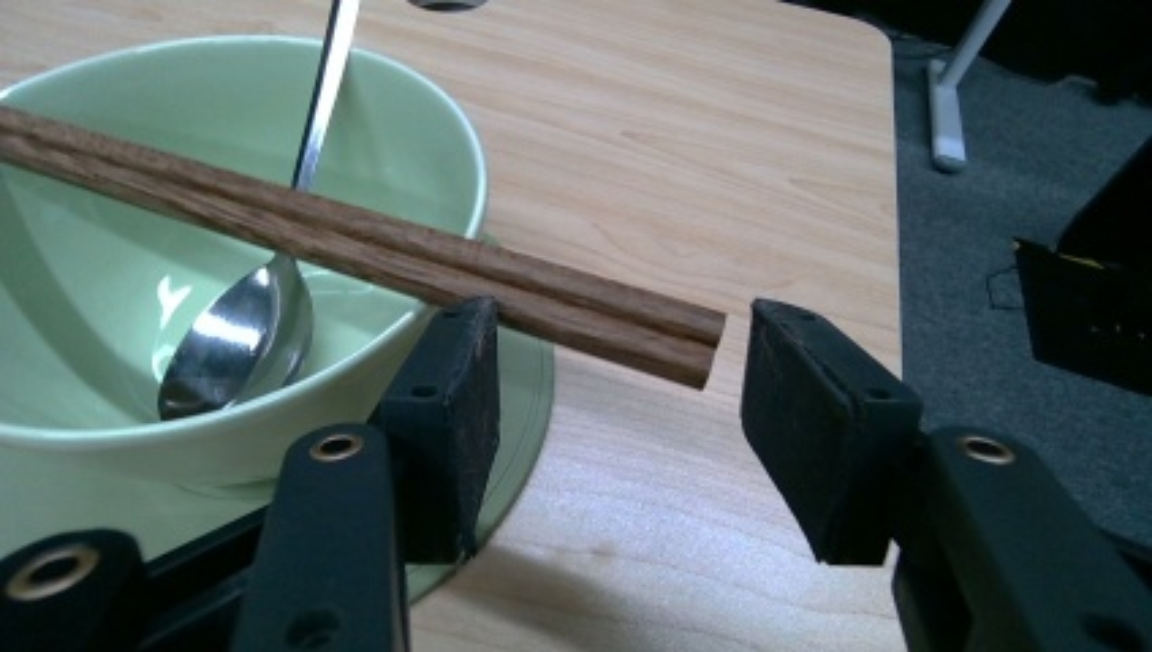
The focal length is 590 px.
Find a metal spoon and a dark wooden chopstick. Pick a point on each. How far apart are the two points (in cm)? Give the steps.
Metal spoon: at (245, 346), depth ≈ 14.8 cm
Dark wooden chopstick: at (642, 330), depth ≈ 9.3 cm
Gap in the image plane ≈ 9.3 cm
Depth gap = 14.8 - 9.3 = 5.5 cm
Straight-line distance = sqrt(gap in the image plane^2 + depth gap^2) = sqrt(9.3^2 + 5.5^2) = 10.8 cm
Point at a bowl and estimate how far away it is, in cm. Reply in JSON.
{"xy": [112, 273], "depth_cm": 16.0}
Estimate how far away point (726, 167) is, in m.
0.255
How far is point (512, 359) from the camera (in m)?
0.181
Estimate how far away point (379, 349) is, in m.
0.103
